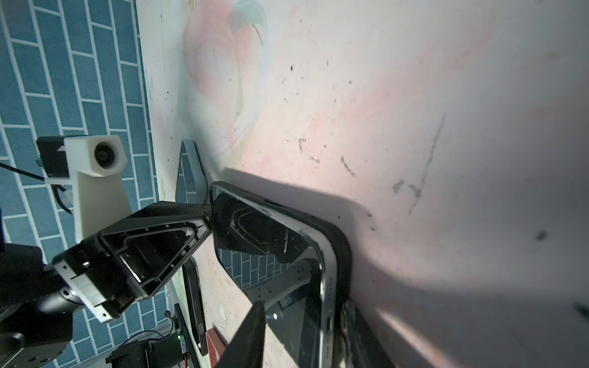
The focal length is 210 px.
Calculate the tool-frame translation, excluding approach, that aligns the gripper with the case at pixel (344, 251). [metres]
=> 0.020 m to the right; 0.025 m up
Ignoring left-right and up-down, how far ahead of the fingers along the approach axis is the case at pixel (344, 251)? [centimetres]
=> 0.8 cm
